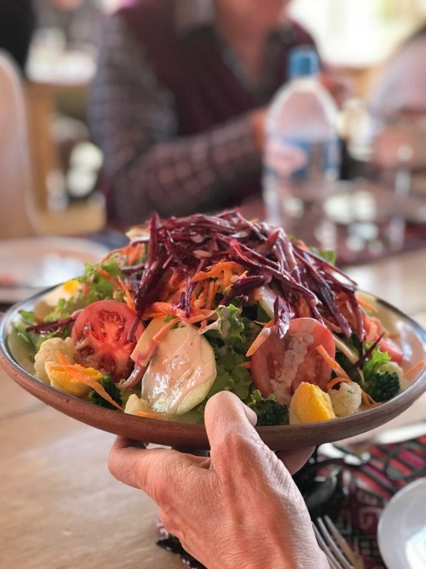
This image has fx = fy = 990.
**How much distance separates the camera from the plastic water bottle @ (302, 150) (inches)?**
Around 48.7 in.

**Determine the physical width of the plastic water bottle @ (302, 150). I need it in inches.**
Around 3.9 in.

**What's the biggest dimension of the plastic water bottle @ (302, 150) (inches)?**
Around 10.1 in.

**Quick check: width of the tomato slice @ (292, 359) (inches)?**
Around 2.4 in.

